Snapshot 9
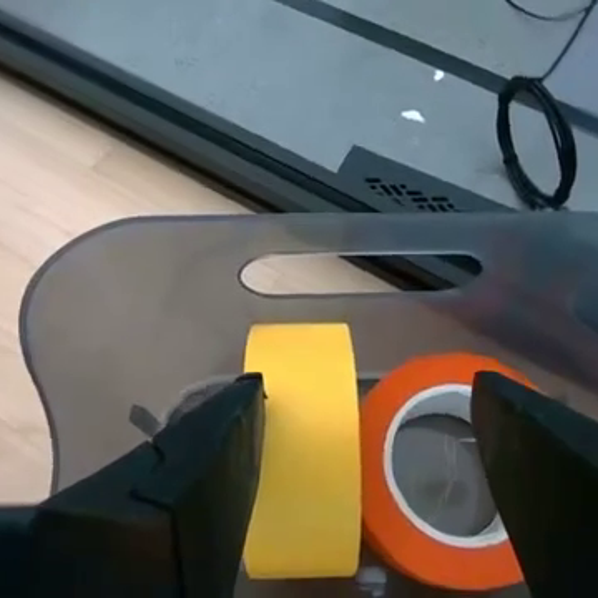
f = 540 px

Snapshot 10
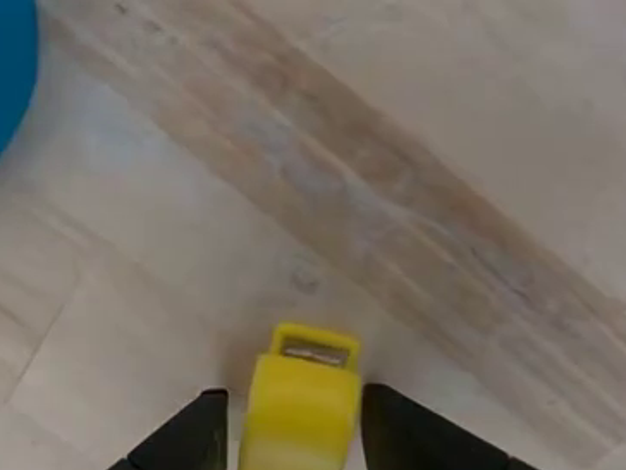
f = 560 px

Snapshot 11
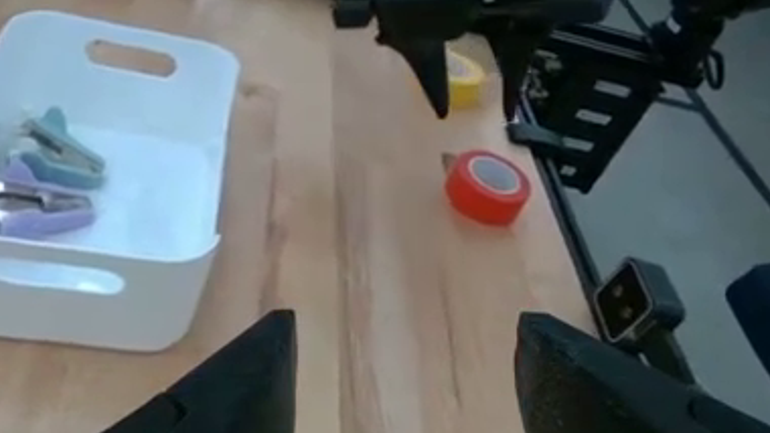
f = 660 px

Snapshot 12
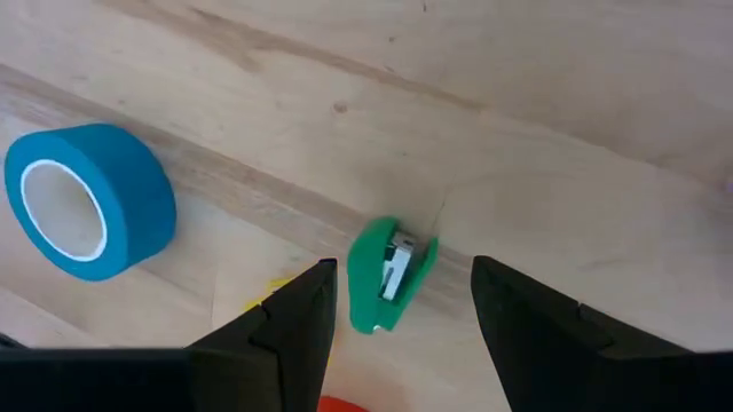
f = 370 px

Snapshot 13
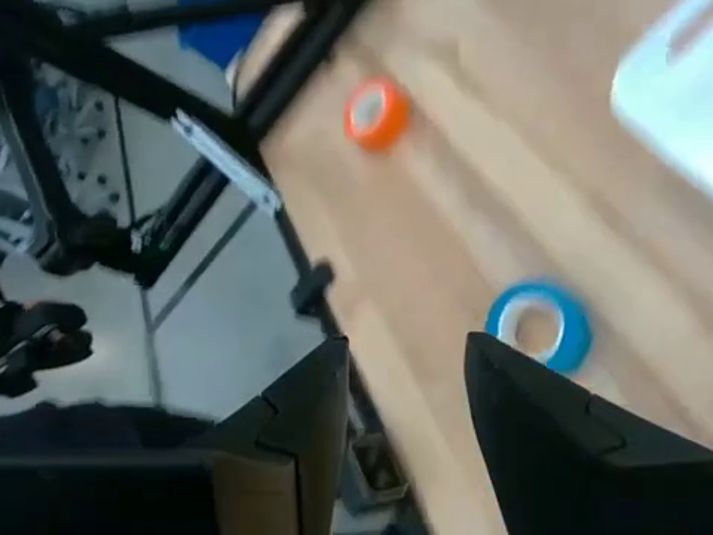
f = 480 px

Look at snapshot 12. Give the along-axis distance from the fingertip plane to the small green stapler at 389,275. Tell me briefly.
0.8 cm or so.
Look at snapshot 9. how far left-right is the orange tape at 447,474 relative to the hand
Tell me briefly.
Approximately 2.9 cm to the right.
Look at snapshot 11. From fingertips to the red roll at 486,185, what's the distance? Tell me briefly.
About 40.3 cm from the red roll at 486,185.
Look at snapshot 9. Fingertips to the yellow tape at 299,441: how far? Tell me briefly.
Something like 1.7 cm.
